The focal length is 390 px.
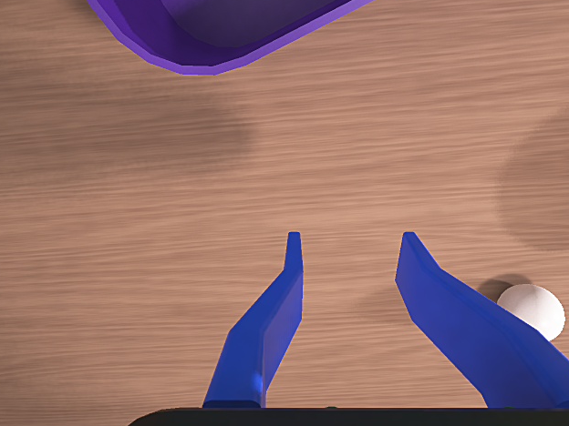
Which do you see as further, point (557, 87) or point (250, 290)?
point (250, 290)

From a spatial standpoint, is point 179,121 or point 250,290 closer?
point 179,121

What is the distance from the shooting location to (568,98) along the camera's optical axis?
0.787 ft

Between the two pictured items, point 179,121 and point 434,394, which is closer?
point 179,121

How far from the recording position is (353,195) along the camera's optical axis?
0.272 m

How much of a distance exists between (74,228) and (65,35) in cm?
13.5

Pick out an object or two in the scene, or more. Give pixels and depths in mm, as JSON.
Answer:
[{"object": "ball", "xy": [534, 308], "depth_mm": 275}]

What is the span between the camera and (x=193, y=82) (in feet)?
0.776

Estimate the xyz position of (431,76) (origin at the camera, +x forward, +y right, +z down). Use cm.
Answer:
(23.4, 8.9, -8.3)

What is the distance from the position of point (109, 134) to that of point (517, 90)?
0.260 meters

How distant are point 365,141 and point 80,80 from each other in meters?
0.184

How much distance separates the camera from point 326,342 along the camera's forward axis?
0.340 meters

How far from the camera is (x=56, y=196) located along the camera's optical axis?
274 millimetres

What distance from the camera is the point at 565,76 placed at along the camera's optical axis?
0.766 ft

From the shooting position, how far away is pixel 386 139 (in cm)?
25.3

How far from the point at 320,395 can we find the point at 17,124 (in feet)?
1.103

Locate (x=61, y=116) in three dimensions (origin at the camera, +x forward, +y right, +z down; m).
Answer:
(0.247, -0.145, -0.063)

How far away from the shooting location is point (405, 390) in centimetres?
36.8
